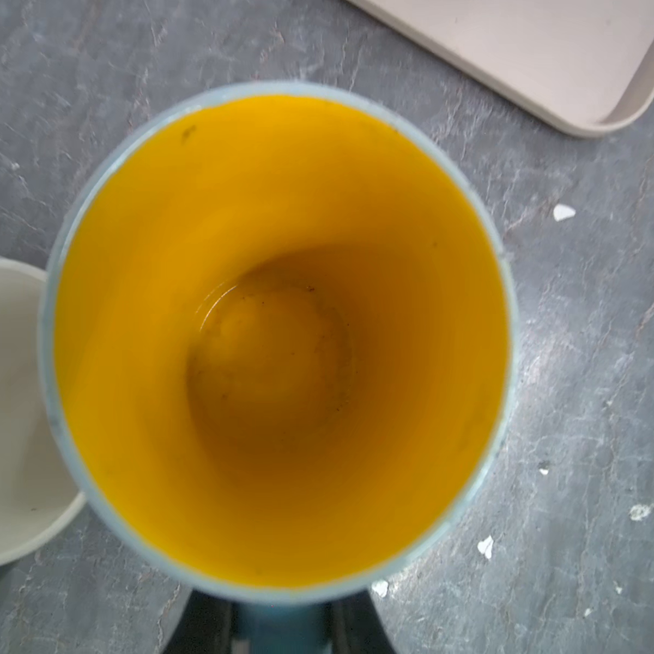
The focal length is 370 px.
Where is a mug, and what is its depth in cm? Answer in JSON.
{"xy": [248, 387], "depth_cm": 15.5}
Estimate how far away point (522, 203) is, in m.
0.213
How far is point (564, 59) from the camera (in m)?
0.217
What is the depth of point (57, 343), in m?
0.064
